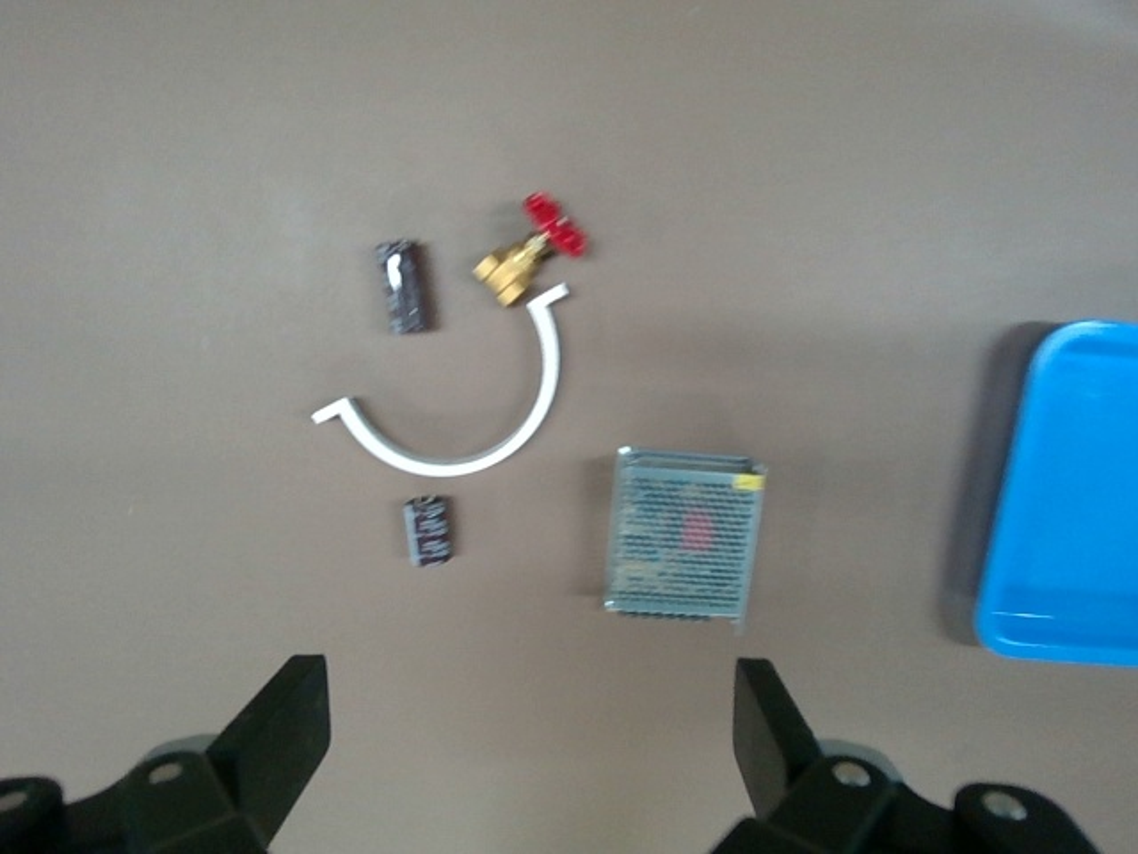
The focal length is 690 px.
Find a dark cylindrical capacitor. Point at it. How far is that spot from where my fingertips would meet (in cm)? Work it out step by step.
Where the fingertips would meet: pixel (531, 695), depth ≈ 16.4 cm
Dark cylindrical capacitor: pixel (424, 515), depth ≈ 50.2 cm
Forward = object depth − fingertip depth = 50.2 − 16.4 = 33.8 cm
Right of the fingertips ≈ -9.9 cm
Down from the fingertips ≈ -0.4 cm
Distance = √(forward² + right² + down²) = √(33.8² + (-9.9)² + (-0.4)²) = 35.2 cm
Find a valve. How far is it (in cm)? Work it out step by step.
Location: (507, 271)
Edges: (488, 287), (565, 216)
Span in the image = √((565 − 488)² + (287 − 216)²) = 105 px
Actual span ≈ 7.2 cm
Depth = focal length × actual span / span in the image = 690 × 7.2 / 105 = 47.3 cm
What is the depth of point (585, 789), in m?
0.580
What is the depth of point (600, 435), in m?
0.520
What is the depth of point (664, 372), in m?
0.513
